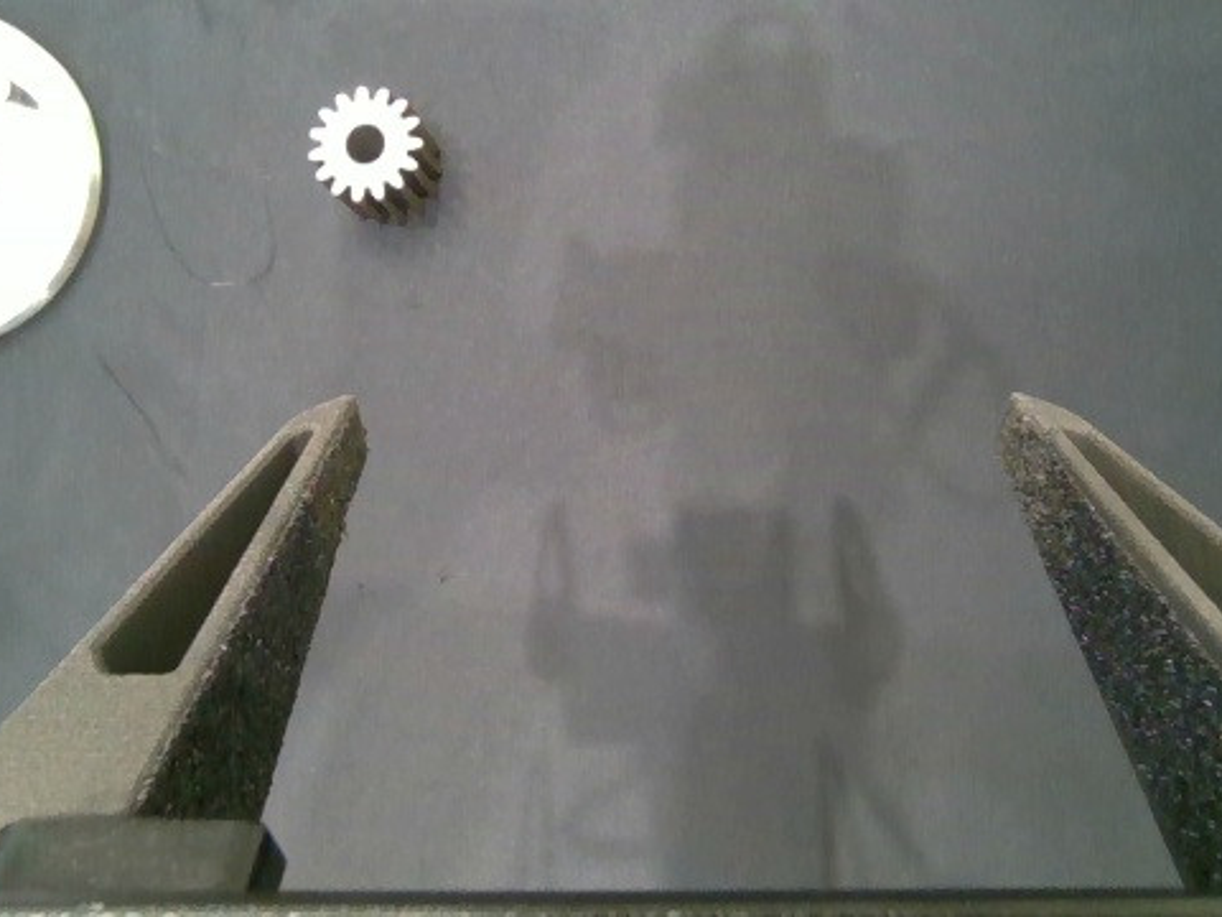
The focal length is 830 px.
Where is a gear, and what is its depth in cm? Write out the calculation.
Pixel: (375, 151)
Edges: (336, 196), (417, 115)
Apparent span = sqrt((417 - 336)^2 + (196 - 115)^2) = 115 px
Real span: about 4.1 cm
Distance from the camera = focal length * real span / apparent span = 830 * 4.1 / 115 = 29.6 cm
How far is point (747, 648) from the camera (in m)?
0.299
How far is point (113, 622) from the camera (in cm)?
8.3
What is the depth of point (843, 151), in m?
0.301
